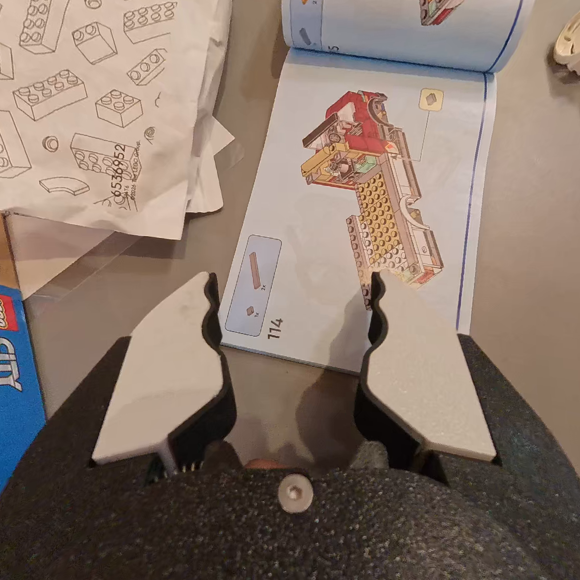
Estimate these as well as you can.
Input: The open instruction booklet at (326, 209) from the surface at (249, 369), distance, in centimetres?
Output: 9.7 centimetres.
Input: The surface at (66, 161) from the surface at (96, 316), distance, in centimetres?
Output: 7.7 centimetres.
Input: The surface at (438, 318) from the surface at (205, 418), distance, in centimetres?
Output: 7.6 centimetres.
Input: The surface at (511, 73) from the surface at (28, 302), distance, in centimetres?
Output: 31.7 centimetres.
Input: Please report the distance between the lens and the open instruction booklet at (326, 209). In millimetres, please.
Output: 165 millimetres.
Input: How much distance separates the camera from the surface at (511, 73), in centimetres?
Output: 18.2 centimetres.
